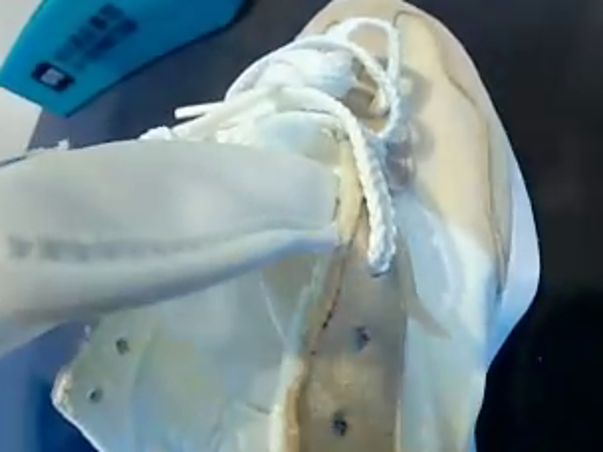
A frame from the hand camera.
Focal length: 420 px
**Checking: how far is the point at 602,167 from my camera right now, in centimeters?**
~13.6 cm

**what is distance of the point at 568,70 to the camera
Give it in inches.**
~6.2 in

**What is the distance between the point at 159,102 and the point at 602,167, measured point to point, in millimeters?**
~335 mm

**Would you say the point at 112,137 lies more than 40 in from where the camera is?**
nope

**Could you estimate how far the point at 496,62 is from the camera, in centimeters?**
~17.9 cm

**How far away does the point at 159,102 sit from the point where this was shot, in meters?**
~0.347 m

